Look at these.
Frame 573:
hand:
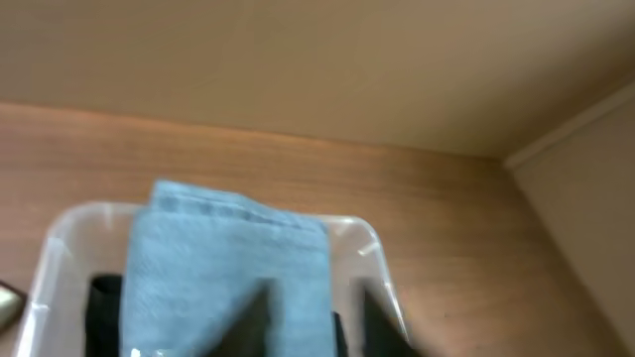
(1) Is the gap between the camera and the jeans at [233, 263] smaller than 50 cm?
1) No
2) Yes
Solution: 2) Yes
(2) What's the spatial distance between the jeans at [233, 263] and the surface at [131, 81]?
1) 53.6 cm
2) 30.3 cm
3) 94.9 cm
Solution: 2) 30.3 cm
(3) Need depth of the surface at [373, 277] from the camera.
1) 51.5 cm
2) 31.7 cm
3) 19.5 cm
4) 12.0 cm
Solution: 2) 31.7 cm
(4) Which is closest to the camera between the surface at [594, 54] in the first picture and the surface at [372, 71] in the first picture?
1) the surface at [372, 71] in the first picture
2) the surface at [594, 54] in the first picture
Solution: 1) the surface at [372, 71] in the first picture
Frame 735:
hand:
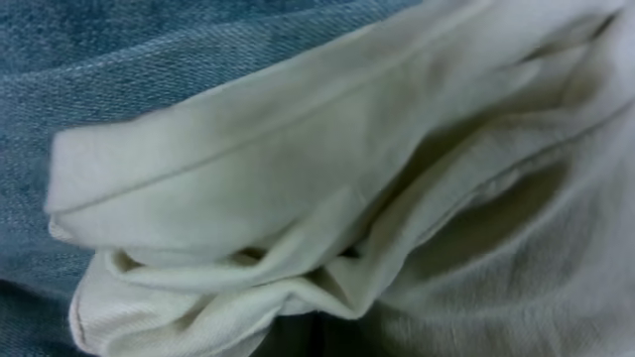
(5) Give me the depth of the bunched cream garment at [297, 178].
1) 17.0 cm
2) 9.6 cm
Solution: 2) 9.6 cm
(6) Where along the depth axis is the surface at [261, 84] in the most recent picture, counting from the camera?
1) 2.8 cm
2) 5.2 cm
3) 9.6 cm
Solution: 3) 9.6 cm
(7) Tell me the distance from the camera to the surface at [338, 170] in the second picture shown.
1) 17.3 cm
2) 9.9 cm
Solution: 2) 9.9 cm
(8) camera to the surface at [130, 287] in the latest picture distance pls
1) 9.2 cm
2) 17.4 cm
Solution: 1) 9.2 cm
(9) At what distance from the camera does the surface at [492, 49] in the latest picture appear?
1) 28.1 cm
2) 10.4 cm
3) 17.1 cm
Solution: 2) 10.4 cm
